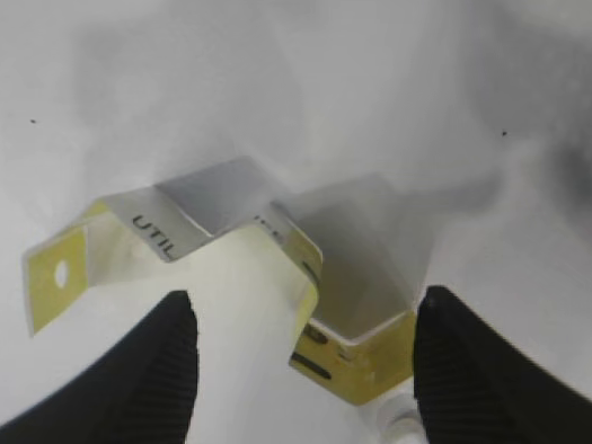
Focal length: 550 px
[request] Tell me the distance from the camera to the strip at x=355, y=356. Measure in inches.
[reply] 6.5 inches.
[request] From the camera, how far is the spot at x=240, y=16 in inches?
[reply] 6.3 inches.
[request] What depth does the camera see the spot at x=505, y=428 at in inches?
[reply] 2.9 inches.
[request] What is the distance between the spot at x=416, y=62 and the strip at x=355, y=356, measured point to point in inches?
[reply] 3.5 inches.
[request] Distance of the spot at x=335, y=443 relative to the spot at x=505, y=428 in inches?
[reply] 4.7 inches.
[request] 12 inches — is the spot at x=379, y=94 closer than that to the camera? True or false?
[reply] True.
[request] dist the spot at x=379, y=94 to the spot at x=346, y=142 in inches?
[reply] 0.7 inches.
[request] Tell me how far it is between the spot at x=336, y=62 and the spot at x=240, y=16. Measure in inches.
[reply] 1.2 inches.
